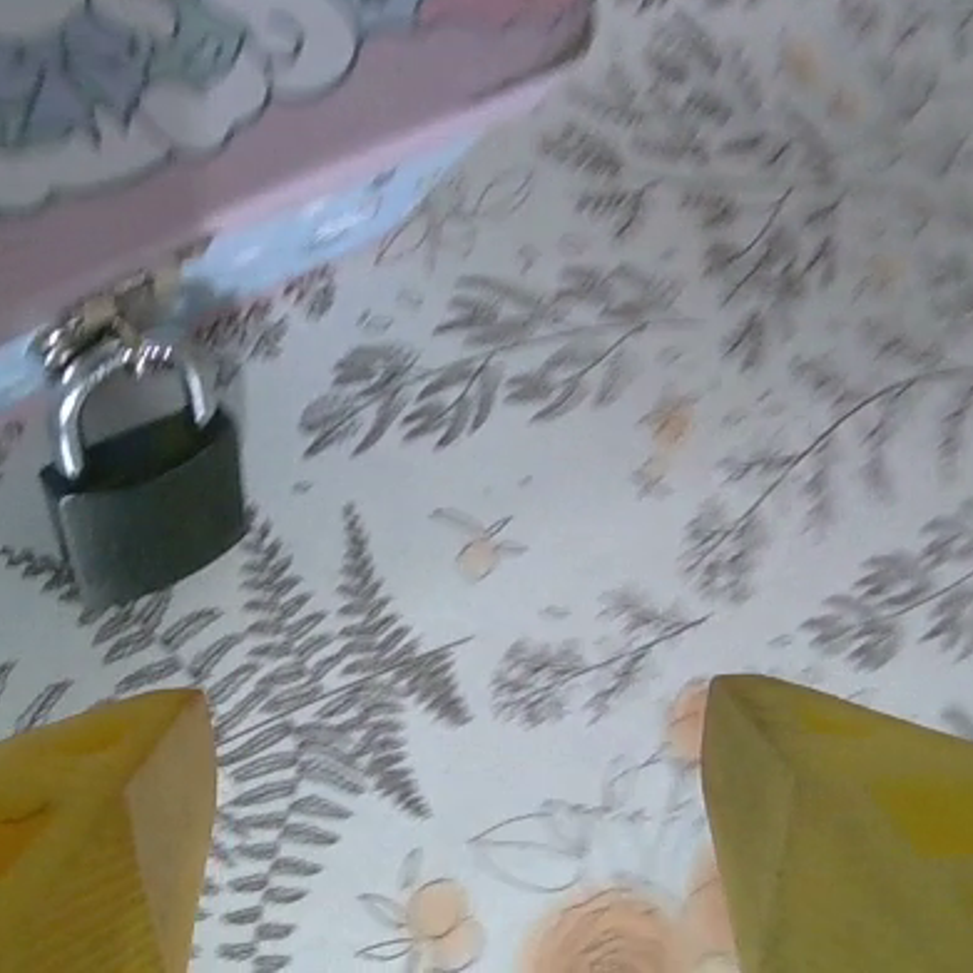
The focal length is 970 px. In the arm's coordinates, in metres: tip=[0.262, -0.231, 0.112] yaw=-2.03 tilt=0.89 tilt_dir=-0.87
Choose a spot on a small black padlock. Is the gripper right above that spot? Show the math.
Small black padlock: pixel (148, 488)
Going straight down, the gripper lands at: (226, 727)
Offset right in the image ≈ -0.021 m
Offset up in the image ≈ 0.035 m
Image right, in the arm's axes = (cos(yaw), sin(yaw)) = (cos(-2.03), sin(-2.03)) = (-0.443, -0.896)
Image up, in the arm's axes = (-sin(yaw), cos(yaw)) = (0.896, -0.443)
Move = offset right × image right + offset up × image up = -0.021 × (-0.443, -0.896) + 0.035 × (0.896, -0.443) = (0.041, 0.003) m
New position = tip + move = (0.262, -0.231) + (0.041, 0.003) = (0.303, -0.228) m
Length of the move = √(0.041² + 0.003²) = 0.041 m
Lined up (within 0.02 m)? 0.041 ≥ 0.02, so no
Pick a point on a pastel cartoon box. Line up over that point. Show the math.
Pastel cartoon box: pixel (11, 78)
Going straight down, the gripper lands at: (226, 727)
Offset right in the image ≈ -0.048 m
Offset up in the image ≈ 0.072 m
Image right, in the arm's axes = (cos(yaw), sin(yaw)) = (cos(-2.03), sin(-2.03)) = (-0.443, -0.896)
Image up, in the arm's axes = (-sin(yaw), cos(yaw)) = (0.896, -0.443)
Move = offset right × image right + offset up × image up = -0.048 × (-0.443, -0.896) + 0.072 × (0.896, -0.443) = (0.086, 0.011) m
New position = tip + move = (0.262, -0.231) + (0.086, 0.011) = (0.348, -0.220) m
Length of the move = √(0.086² + 0.011²) = 0.087 m
Lined up already (within 0.02 m)? 0.087 ≥ 0.02, so no
